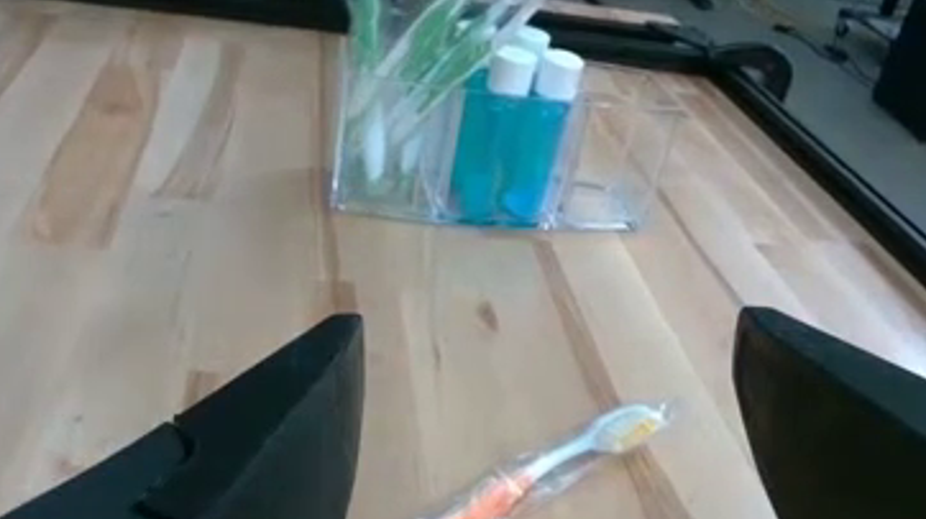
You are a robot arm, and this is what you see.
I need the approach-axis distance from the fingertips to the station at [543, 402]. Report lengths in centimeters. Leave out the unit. 19.9
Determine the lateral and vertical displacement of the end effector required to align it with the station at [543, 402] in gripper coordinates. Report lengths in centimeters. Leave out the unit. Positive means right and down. 1.3, 13.8
